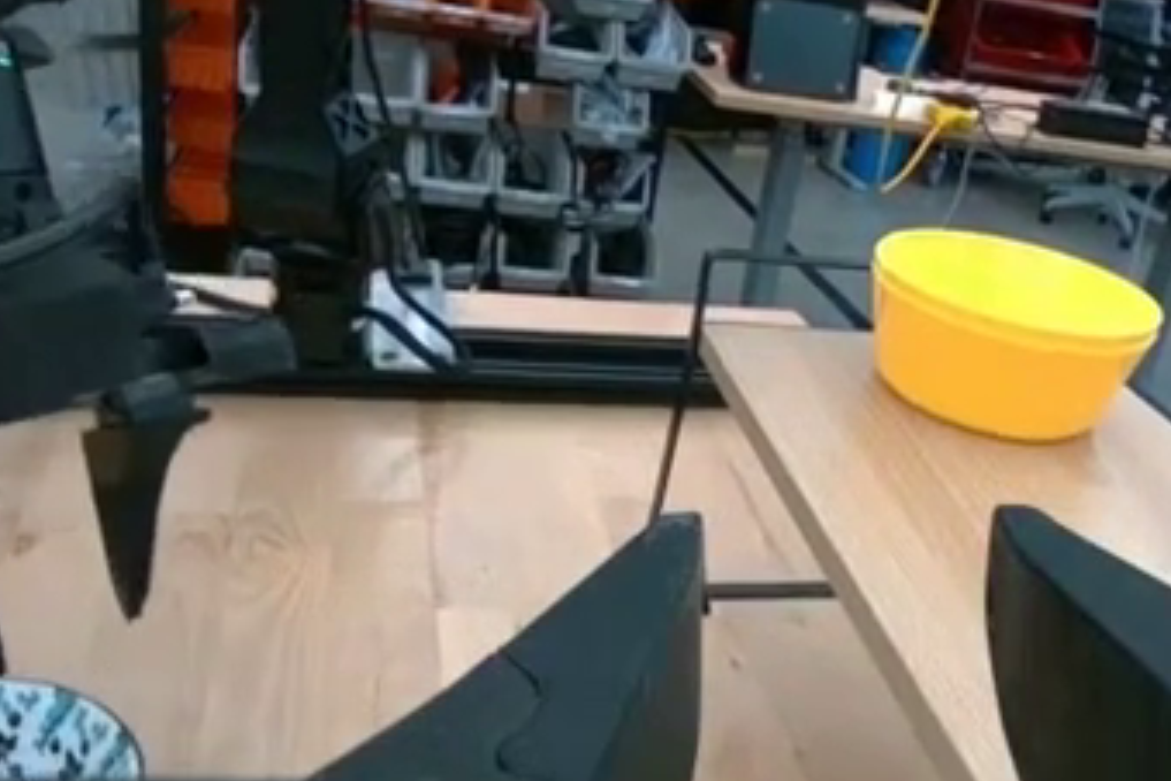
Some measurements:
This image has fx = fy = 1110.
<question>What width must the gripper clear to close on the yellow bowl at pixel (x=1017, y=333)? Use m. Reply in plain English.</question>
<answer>For the yellow bowl at pixel (x=1017, y=333), the width is 0.101m.</answer>
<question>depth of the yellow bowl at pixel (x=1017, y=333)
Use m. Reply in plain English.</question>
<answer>The camera is separated from the yellow bowl at pixel (x=1017, y=333) by 0.410m.</answer>
